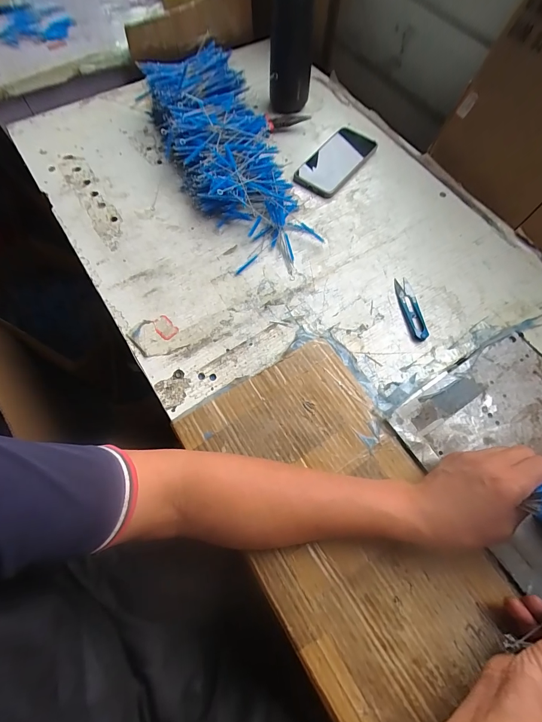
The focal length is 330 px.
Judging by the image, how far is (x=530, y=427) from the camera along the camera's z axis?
0.398 m

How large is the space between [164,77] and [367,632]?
80.1 centimetres

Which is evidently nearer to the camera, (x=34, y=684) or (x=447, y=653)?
(x=34, y=684)

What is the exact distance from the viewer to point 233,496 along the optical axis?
30.3 cm

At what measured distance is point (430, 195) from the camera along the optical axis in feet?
1.863

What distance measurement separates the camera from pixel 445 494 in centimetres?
31.5

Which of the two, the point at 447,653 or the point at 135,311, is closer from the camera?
the point at 447,653

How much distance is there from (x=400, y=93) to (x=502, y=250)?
0.466 m

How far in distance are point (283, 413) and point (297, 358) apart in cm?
7.5

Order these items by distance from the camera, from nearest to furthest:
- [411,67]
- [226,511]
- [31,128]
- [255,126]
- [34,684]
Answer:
[34,684] → [226,511] → [255,126] → [31,128] → [411,67]

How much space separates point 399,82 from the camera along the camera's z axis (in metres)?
0.708

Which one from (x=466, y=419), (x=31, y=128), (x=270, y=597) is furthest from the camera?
(x=31, y=128)

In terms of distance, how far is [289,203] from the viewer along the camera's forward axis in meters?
0.529

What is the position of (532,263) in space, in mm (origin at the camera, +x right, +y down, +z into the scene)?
(408, -152, 519)

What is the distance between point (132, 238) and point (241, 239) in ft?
0.547

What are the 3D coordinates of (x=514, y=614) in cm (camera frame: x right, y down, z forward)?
(22.8, 23.8, 31.2)

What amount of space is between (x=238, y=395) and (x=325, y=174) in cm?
93.7

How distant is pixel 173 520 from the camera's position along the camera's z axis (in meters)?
0.300

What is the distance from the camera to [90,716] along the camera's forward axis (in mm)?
241

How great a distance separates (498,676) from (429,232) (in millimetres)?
539

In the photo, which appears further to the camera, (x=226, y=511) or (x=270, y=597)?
(x=270, y=597)

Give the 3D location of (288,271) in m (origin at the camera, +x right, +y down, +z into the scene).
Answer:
(0.026, -0.133, 0.494)

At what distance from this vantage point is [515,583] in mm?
337
